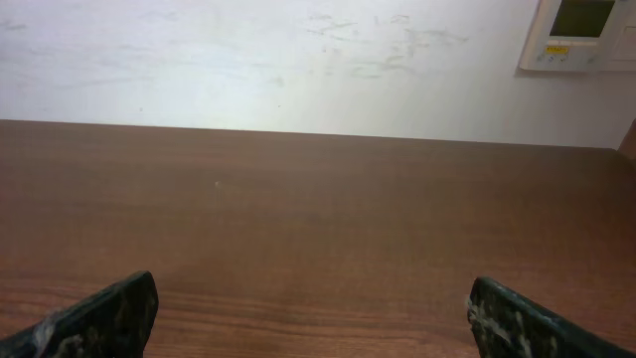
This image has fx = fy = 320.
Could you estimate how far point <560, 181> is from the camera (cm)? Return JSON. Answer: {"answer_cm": 50.3}
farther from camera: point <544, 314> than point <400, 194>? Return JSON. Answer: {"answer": false}
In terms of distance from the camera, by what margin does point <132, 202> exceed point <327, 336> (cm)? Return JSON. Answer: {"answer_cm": 15.0}
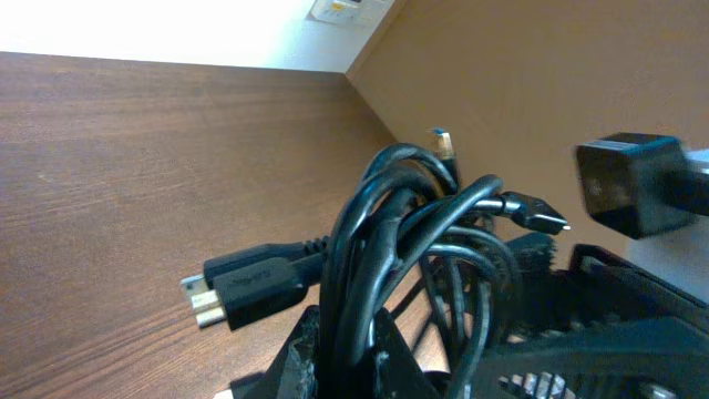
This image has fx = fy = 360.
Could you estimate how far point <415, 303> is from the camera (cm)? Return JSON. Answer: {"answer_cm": 60.7}
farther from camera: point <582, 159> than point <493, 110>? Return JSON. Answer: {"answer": false}
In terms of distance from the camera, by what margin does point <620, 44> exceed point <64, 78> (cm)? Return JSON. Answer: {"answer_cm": 16.1}
